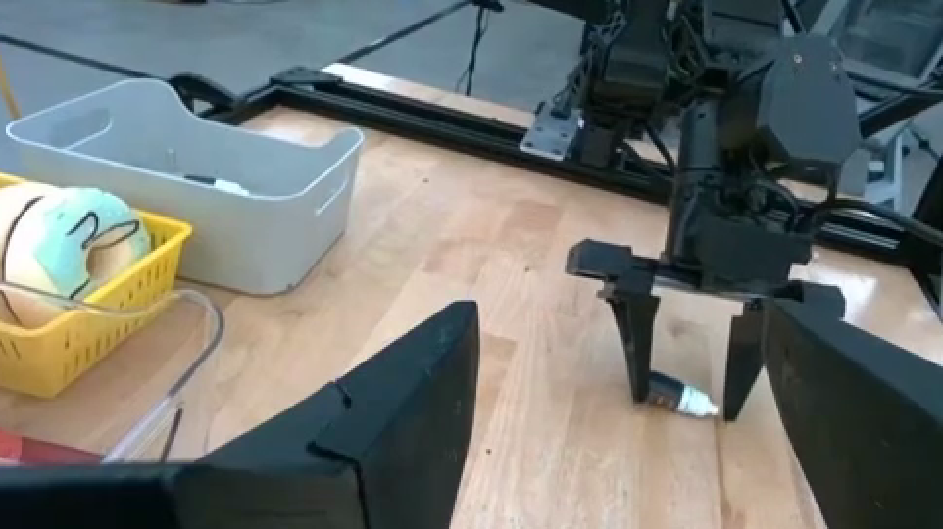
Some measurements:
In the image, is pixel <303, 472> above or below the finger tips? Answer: Below.
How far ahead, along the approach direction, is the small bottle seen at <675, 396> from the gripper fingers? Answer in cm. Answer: Roughly 25.1 cm.
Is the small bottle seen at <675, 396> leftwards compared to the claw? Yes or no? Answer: No.
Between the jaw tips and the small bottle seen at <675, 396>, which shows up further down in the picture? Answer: The small bottle seen at <675, 396>.
